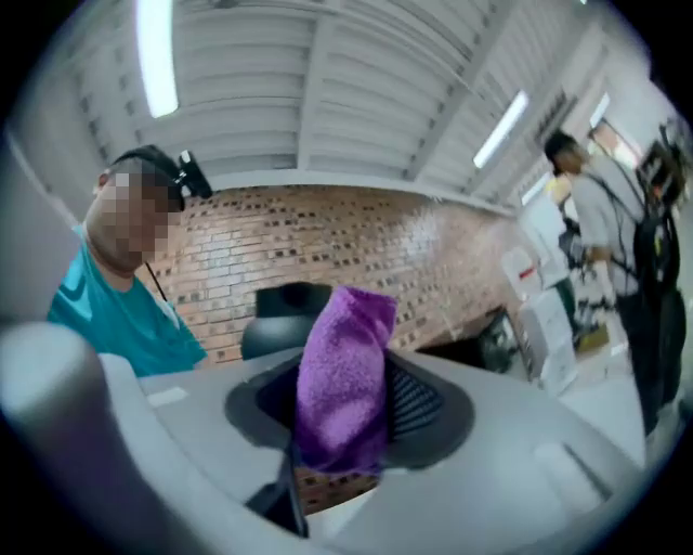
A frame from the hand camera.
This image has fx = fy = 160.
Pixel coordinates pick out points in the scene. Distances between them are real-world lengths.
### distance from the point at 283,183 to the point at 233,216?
roughly 19.9 inches

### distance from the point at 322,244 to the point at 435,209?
roughly 59.6 inches

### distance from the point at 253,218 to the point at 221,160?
roughly 36.1 inches

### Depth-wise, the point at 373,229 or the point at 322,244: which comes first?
The closer one is the point at 322,244.

